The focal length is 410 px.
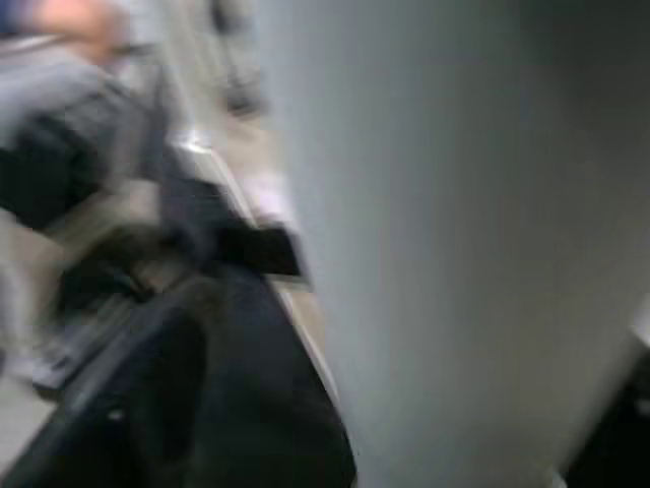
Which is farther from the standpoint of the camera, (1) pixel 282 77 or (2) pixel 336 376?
(2) pixel 336 376

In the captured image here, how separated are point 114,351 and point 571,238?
0.07 metres

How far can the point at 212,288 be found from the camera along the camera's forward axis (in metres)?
0.09

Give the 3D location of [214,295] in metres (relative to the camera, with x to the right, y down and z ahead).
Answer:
(-0.023, 0.012, 0.086)

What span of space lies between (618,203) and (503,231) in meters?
0.01

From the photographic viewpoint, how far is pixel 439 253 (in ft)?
0.16

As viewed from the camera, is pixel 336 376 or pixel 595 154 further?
pixel 336 376

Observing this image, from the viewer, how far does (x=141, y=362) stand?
64mm

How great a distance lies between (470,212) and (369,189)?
0.45 inches

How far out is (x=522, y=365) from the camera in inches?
2.24

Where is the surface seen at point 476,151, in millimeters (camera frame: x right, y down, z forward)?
(15, -9, 42)

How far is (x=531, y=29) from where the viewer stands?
35mm

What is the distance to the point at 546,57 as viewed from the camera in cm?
3.7

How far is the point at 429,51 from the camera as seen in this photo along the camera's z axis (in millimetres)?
38

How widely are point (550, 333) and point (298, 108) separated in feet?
0.14

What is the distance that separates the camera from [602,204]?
0.144 feet

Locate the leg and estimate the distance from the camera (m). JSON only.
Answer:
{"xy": [457, 234], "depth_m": 0.047}
